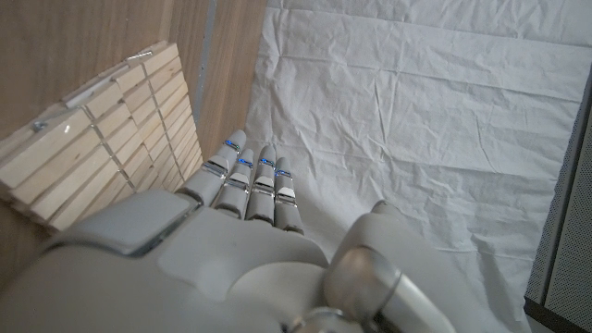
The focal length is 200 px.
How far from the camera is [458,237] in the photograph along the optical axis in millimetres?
552

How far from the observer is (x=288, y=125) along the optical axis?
20.25 inches

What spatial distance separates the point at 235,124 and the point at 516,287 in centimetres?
83.0

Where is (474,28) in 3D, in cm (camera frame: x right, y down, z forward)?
(45.0, -32.7, 50.6)

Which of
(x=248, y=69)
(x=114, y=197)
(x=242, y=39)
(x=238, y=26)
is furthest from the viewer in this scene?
(x=248, y=69)

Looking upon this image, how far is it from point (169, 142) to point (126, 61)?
70 mm

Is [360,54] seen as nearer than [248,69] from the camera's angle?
No

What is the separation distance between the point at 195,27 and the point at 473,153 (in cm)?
65.6

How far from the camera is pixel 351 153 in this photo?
20.64 inches

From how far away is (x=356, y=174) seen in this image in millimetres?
529

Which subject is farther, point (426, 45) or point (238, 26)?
point (426, 45)

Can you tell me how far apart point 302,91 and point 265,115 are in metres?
0.110

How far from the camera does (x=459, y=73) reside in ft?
1.682

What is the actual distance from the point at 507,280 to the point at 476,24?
2.043 feet

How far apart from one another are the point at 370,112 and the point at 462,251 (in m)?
0.430

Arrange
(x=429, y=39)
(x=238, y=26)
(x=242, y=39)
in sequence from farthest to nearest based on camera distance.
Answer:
(x=429, y=39) → (x=242, y=39) → (x=238, y=26)

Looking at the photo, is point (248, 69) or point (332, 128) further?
point (332, 128)

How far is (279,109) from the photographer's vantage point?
0.514 meters

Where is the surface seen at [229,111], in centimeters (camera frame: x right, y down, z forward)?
(-11.9, -10.6, 39.3)

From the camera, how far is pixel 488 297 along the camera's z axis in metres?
0.568

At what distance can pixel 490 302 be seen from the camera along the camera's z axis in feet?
1.865

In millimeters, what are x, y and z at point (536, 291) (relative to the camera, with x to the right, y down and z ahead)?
(1303, 594, 1097)

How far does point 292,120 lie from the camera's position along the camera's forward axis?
515 millimetres
